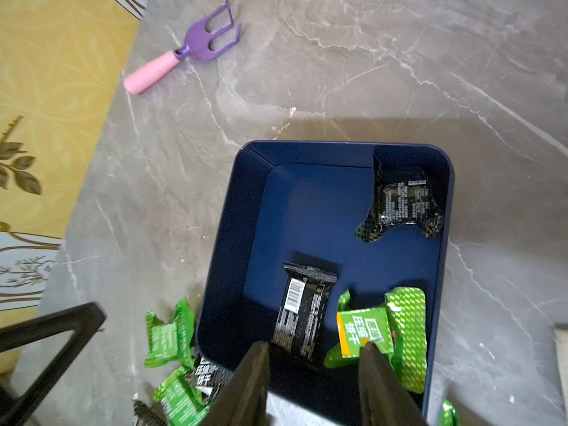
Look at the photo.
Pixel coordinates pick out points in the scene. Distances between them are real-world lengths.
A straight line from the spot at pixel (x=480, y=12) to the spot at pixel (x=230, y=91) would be 293 mm long.
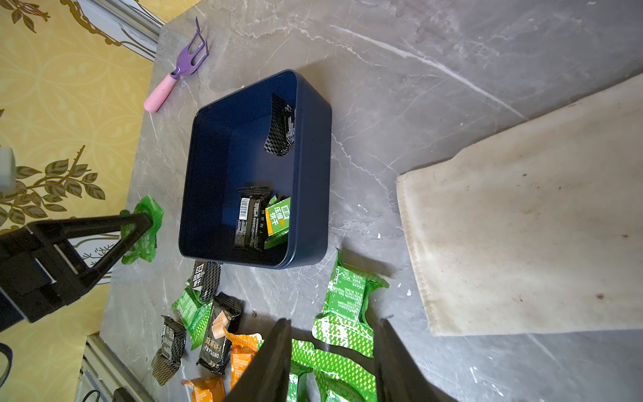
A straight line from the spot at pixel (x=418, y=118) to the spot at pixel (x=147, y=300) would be 535 mm long.
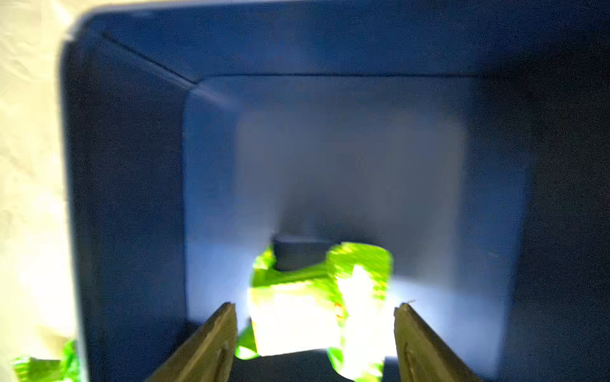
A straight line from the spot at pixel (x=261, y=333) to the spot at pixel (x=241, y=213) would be 63 mm long.
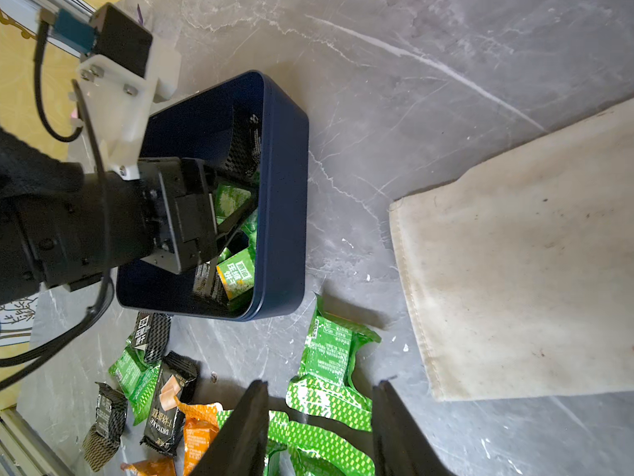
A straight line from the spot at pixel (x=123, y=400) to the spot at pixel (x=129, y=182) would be 288 mm long.
